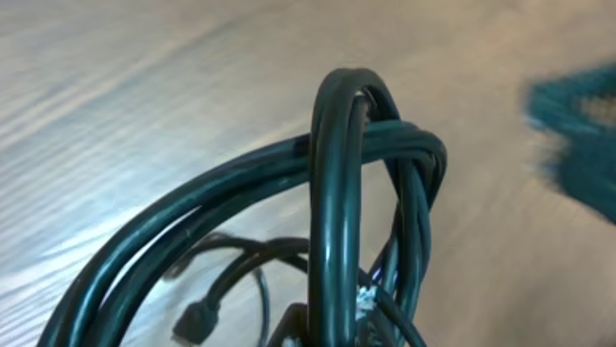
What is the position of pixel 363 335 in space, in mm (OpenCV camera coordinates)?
(9, 25, 82)

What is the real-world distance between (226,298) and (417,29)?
0.351m

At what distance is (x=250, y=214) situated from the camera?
1.456 ft

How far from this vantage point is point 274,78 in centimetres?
49.1

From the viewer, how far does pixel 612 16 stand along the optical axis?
67.8 centimetres

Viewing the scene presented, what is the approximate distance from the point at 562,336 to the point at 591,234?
0.396 feet

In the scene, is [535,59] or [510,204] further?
[535,59]

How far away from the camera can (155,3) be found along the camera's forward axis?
47.9cm

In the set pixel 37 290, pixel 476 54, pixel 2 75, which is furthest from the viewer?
pixel 476 54

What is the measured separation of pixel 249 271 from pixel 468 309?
20.9cm

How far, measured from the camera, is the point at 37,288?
0.382m

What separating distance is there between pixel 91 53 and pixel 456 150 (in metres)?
0.354

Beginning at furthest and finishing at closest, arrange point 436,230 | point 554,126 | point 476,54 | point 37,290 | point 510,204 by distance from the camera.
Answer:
point 476,54
point 510,204
point 436,230
point 37,290
point 554,126

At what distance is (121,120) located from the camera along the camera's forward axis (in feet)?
1.434

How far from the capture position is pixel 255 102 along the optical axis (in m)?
0.477

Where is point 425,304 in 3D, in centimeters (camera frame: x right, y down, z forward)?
(10.6, 11.8, 46.4)

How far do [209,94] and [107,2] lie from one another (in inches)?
4.81

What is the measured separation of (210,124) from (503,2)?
1.325 feet

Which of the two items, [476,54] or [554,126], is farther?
[476,54]

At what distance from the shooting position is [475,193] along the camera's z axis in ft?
1.696

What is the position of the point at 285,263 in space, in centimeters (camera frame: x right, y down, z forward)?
(-1.8, 7.4, 43.5)

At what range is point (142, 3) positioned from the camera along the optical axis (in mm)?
475

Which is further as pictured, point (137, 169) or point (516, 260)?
point (516, 260)
